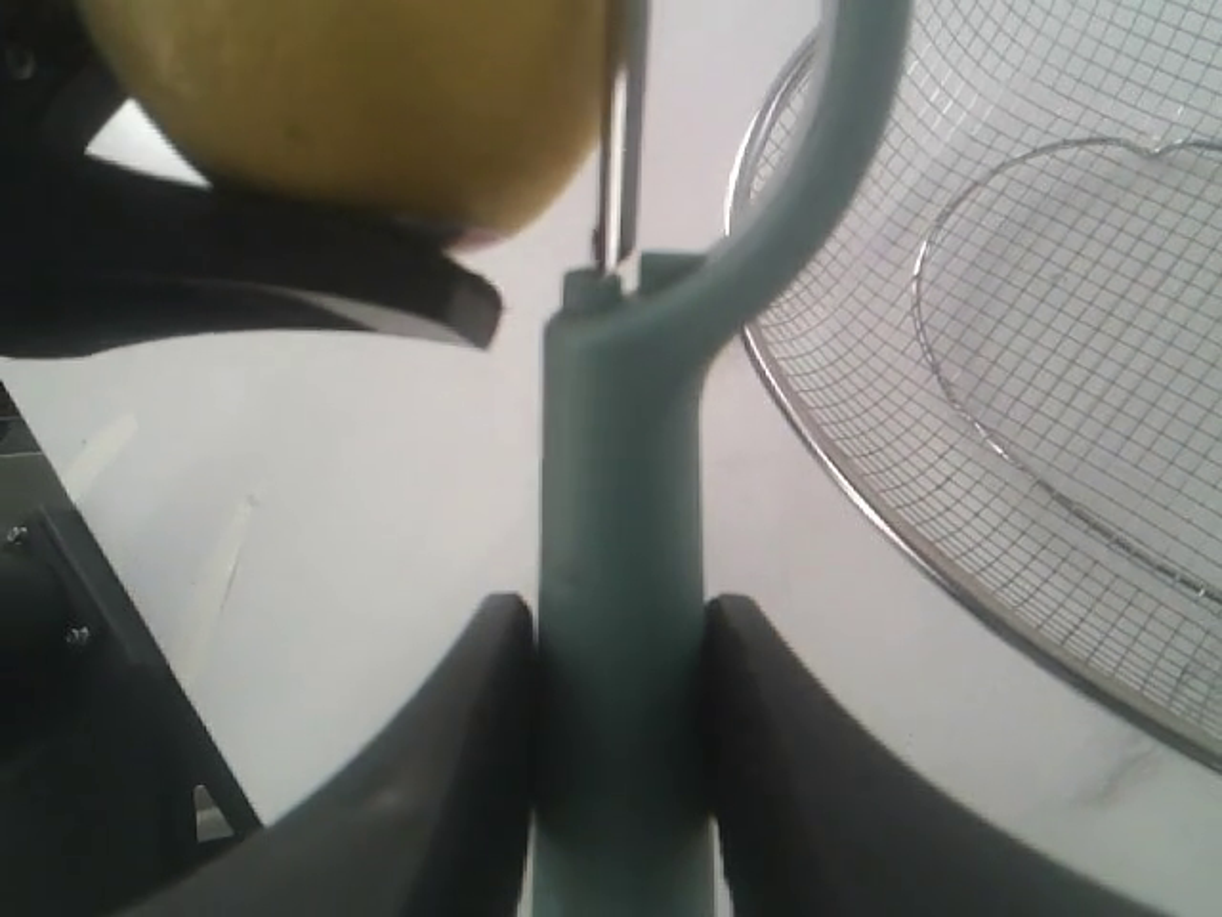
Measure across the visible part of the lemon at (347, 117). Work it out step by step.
Actual span: about 4.4 cm
Edges: (153, 117), (598, 117)
Span in the image = 598 - 153 = 445 px
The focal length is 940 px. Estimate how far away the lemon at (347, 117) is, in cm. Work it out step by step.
Depth = focal length * actual span / span in the image = 940 * 4.4 / 445 = 9.3 cm
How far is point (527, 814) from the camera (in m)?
0.108
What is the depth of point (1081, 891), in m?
0.059
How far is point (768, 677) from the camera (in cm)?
9.3
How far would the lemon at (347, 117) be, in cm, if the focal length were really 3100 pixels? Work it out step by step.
Depth = focal length * actual span / span in the image = 3100 * 4.4 / 445 = 30.7 cm
